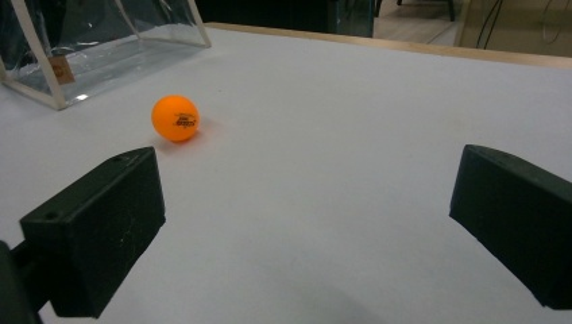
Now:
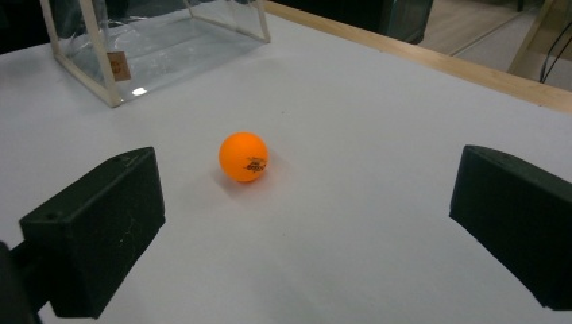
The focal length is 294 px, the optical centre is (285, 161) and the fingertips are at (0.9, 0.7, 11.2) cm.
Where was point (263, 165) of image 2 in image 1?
[193, 120]
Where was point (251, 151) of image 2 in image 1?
[179, 109]
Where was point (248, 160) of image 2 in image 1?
[176, 116]
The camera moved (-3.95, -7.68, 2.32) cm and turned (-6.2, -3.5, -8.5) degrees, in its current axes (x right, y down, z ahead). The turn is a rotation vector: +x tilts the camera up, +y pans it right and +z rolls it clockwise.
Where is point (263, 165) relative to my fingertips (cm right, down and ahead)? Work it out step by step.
Match in image 1: (193, 120)
Lens distortion: small
Without the rotation = (193, 120) rotated by (6.2, 3.5, 8.5) degrees = (220, 76)
Shift in y = 76 - 165 = -89 px
Pixels from centre = 76 - 161 = -85 px
Depth = (focal length * move down - pixels from centre * move ahead) / shift = (294 * (-7.68) - (-85) * 2.32) / (-89) = (-2257.92 - (-197.2)) / (-89) = -2060.72 / (-89) = 23.2 cm
Right of the camera = (x - centre x) * depth / focal length = (263 - 285) * 23.2 / 294 = -1.7 cm
Down from the camera = (y - centre y) * depth / focal length = (165 - 161) * 23.2 / 294 = 0.3 cm
From the fingertips = (right, down, depth) - fingertips = (-1.7, 0.3, 23.2) - (0.9, 0.7, 11.2) = (-2.6, -0.4, 12.0) cm
Between the fingers? no
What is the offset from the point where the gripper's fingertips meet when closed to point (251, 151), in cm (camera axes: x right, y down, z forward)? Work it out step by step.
Match in image 1: (179, 109)
Lens distortion: small
Without the rotation = (179, 109) rotated by (6.2, 3.5, 8.5) degrees = (207, 63)
Shift in y = 63 - 151 = -88 px
Pixels from centre = 63 - 161 = -98 px
Depth = (focal length * move down - pixels from centre * move ahead) / shift = (294 * (-7.68) - (-98) * 2.32) / (-88) = (-2257.92 - (-227.36)) / (-88) = -2030.56 / (-88) = 23.1 cm
Right of the camera = (x - centre x) * depth / focal length = (251 - 285) * 23.1 / 294 = -2.7 cm
Down from the camera = (y - centre y) * depth / focal length = (151 - 161) * 23.1 / 294 = -0.8 cm
From the fingertips = (right, down, depth) - fingertips = (-2.7, -0.8, 23.1) - (0.9, 0.7, 11.2) = (-3.6, -1.5, 11.9) cm
Between the fingers? no
